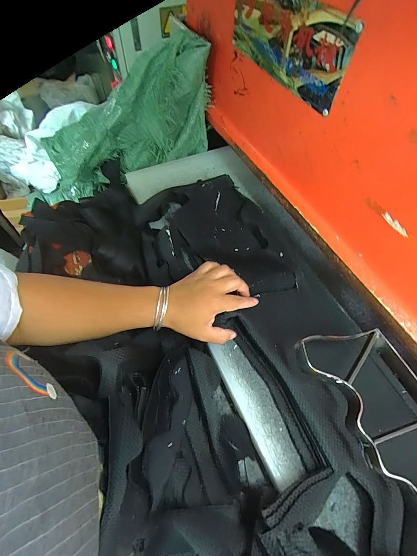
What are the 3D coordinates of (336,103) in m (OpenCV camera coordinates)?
(0.176, -0.240, 0.366)

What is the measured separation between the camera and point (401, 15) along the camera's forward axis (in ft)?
0.834

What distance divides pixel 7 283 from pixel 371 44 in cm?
48.6

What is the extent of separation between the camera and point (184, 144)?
2.112 ft

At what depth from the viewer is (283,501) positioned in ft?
1.010

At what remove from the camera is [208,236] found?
520mm

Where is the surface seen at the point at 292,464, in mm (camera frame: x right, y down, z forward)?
(114, 253, 361)

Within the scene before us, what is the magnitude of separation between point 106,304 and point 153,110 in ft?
1.520

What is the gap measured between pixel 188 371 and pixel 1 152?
1192 millimetres

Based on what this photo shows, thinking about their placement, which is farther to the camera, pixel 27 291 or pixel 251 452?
pixel 251 452

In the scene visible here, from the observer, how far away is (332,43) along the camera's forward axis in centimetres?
84.6

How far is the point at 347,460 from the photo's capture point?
343 mm

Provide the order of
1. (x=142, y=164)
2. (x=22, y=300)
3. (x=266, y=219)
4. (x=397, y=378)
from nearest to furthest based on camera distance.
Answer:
(x=22, y=300) < (x=397, y=378) < (x=266, y=219) < (x=142, y=164)

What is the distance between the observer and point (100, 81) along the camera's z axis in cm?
139.3

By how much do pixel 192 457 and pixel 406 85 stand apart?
523mm

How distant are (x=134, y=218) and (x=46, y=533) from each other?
47.2cm

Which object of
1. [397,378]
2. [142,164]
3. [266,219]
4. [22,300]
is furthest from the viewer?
[142,164]

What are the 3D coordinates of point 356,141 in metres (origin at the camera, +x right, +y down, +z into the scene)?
(0.202, -0.187, 0.364)

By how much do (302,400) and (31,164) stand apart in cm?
124.0

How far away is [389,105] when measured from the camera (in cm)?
31.0

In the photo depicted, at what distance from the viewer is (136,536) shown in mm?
311

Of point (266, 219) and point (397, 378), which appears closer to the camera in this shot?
point (397, 378)

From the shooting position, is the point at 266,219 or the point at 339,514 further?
the point at 266,219
